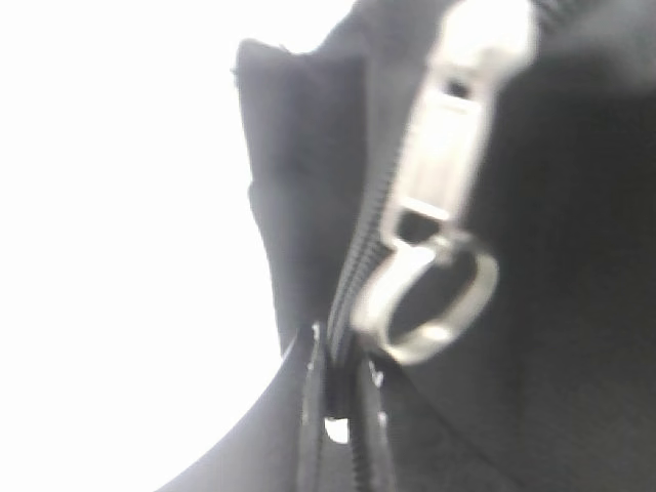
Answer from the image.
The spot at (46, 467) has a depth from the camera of 24 centimeters.
